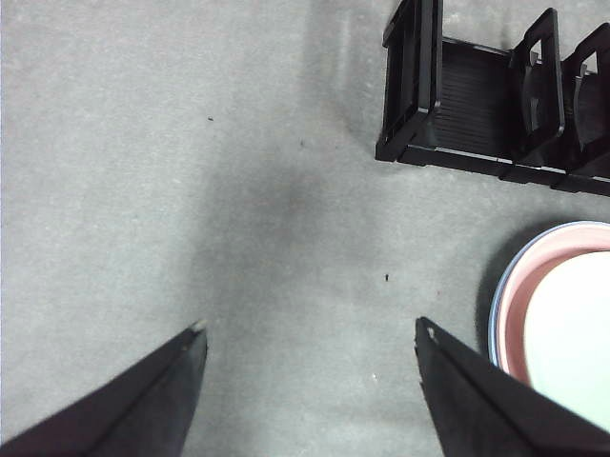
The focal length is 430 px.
Q1. With 18 centimeters more along my pointing direction, would I still be short of the rack at pixel x=497, y=94?
A1. Yes

Q2. How far across, left or right, is the rack at pixel x=497, y=94 from the jaws in centimeters?
A2. 16 centimeters right, approximately.

